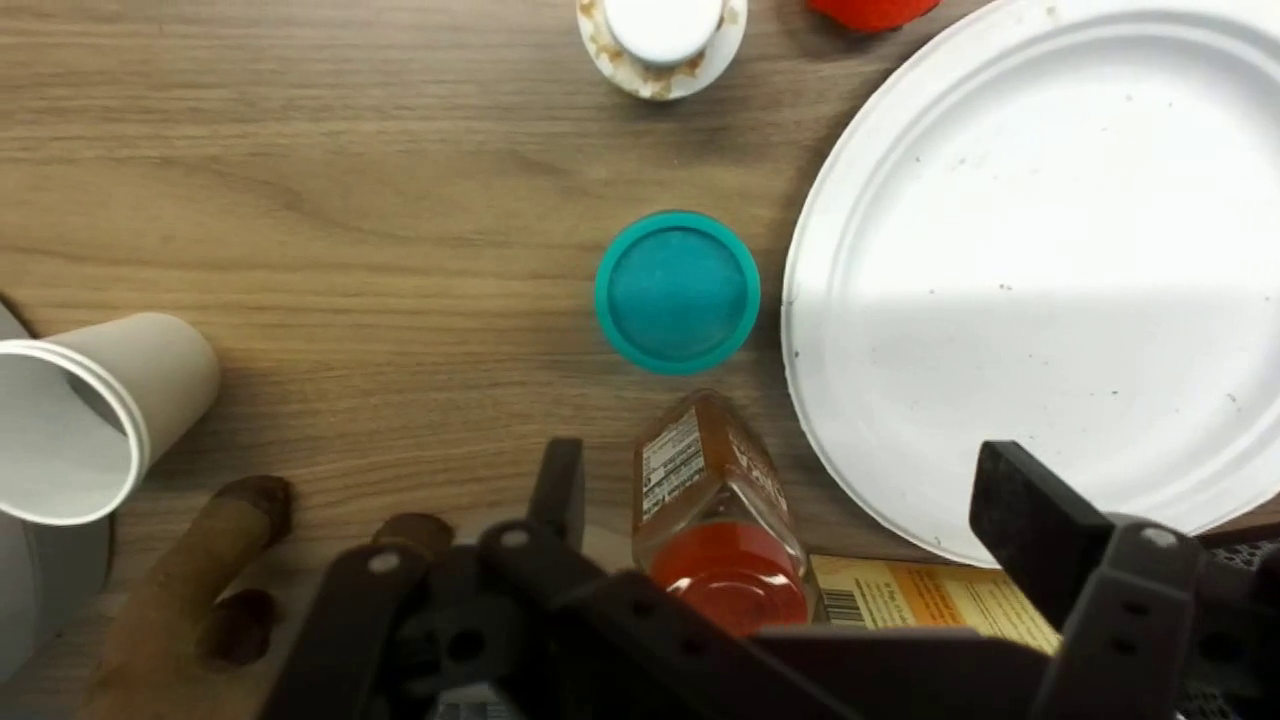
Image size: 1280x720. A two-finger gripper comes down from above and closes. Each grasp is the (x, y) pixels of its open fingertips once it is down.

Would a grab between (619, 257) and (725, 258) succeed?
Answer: No

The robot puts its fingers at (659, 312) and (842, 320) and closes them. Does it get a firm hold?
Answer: No

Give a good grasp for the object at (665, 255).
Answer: [[569, 287], [778, 257]]

